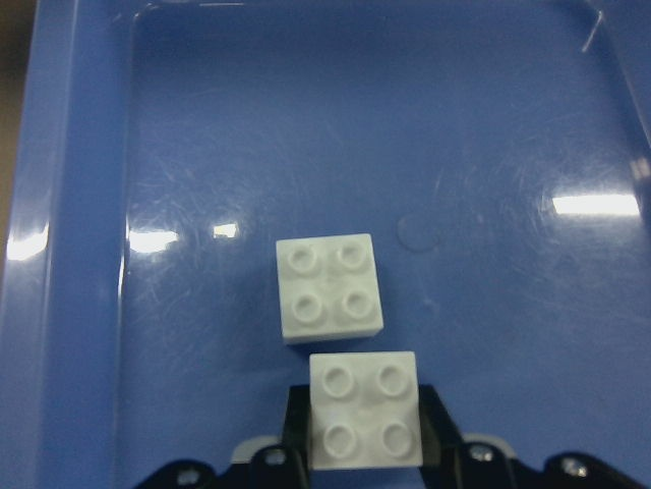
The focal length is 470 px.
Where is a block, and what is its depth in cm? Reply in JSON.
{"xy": [362, 392], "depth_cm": 14.2}
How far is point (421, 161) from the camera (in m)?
0.19
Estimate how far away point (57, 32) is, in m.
0.17
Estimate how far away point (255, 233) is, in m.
0.18
